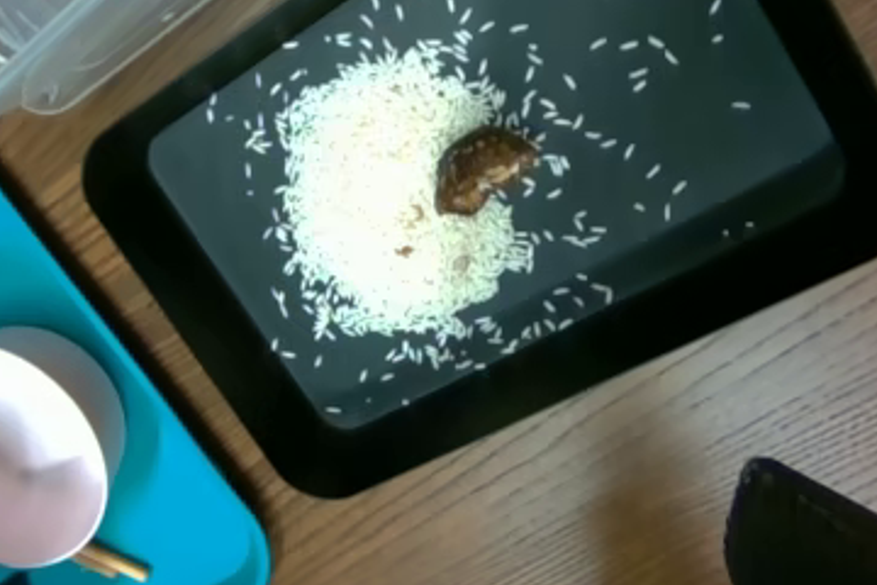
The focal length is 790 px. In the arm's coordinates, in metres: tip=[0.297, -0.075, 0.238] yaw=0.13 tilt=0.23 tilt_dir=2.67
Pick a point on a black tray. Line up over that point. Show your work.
Black tray: at (761, 123)
Going straight down, the gripper lands at: (463, 126)
Error right in the image ≈ 0.112 m
Error up in the image ≈ 0.006 m
Image right, in the arm's axes = (cos(yaw), sin(yaw)) = (cos(0.13), sin(0.13)) = (0.992, 0.130)
Image up, in the arm's axes = (-sin(yaw), cos(yaw)) = (-0.130, 0.992)
Move = error right × image right + error up × image up = 0.112 × (0.992, 0.130) + 0.006 × (-0.130, 0.992) = (0.110, 0.021) m
Goal = tip + move = (0.297, -0.075) + (0.110, 0.021) = (0.407, -0.054) m
Length of the move = √(0.110² + 0.021²) = 0.112 m
Already lined up (within 0.02 m)? 0.112 ≥ 0.02, so no
